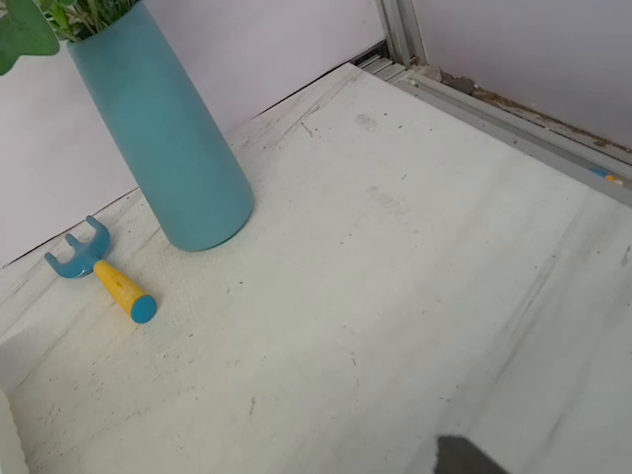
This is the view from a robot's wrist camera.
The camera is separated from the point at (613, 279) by 330 mm.
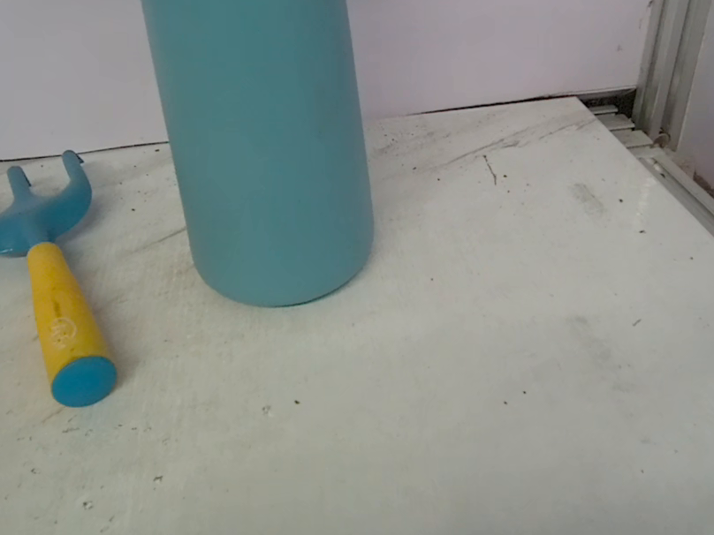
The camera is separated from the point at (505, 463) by 236 mm.
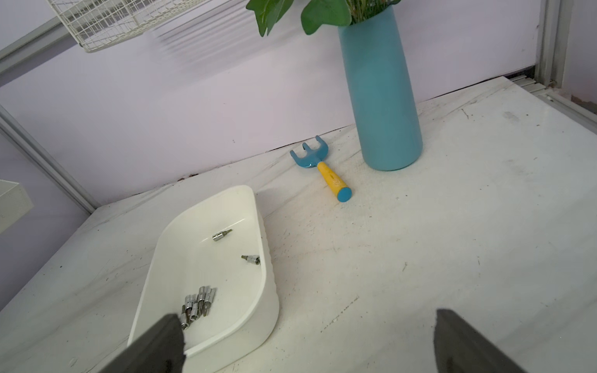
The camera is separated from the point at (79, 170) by 757 mm.
